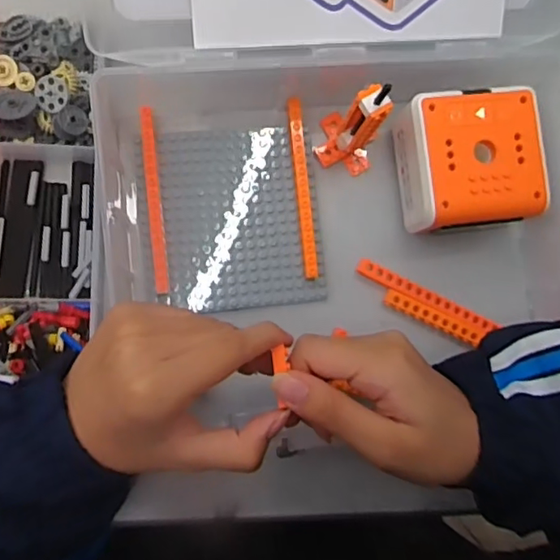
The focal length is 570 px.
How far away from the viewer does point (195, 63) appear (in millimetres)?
341

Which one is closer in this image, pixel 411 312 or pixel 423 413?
pixel 423 413

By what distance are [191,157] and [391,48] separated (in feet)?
0.50

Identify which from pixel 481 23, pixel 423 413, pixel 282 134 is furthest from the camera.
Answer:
pixel 282 134

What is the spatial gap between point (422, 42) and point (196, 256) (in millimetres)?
205

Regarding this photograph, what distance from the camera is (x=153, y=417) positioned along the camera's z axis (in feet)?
0.82

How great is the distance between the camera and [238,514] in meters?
0.39

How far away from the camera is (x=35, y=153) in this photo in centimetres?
38.4

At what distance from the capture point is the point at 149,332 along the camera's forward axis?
10.50 inches

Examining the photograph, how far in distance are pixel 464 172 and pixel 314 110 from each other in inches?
4.67

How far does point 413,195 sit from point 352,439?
0.18 meters

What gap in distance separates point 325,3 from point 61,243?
229 mm

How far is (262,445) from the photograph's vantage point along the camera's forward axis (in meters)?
0.27

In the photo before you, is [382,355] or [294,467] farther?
[294,467]

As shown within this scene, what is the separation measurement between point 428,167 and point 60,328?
0.26 meters

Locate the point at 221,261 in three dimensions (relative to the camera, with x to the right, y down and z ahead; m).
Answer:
(-0.042, -0.013, 0.403)

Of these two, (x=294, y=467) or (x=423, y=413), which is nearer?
(x=423, y=413)

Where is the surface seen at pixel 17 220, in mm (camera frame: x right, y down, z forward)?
(-175, -40, 380)

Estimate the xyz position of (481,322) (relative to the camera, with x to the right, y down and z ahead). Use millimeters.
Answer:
(147, 31, 416)

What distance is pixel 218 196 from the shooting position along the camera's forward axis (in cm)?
40.9

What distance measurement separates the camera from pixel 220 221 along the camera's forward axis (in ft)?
1.34

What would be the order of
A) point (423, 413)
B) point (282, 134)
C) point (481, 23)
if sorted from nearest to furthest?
point (423, 413)
point (481, 23)
point (282, 134)

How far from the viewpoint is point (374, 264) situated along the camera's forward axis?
408 mm
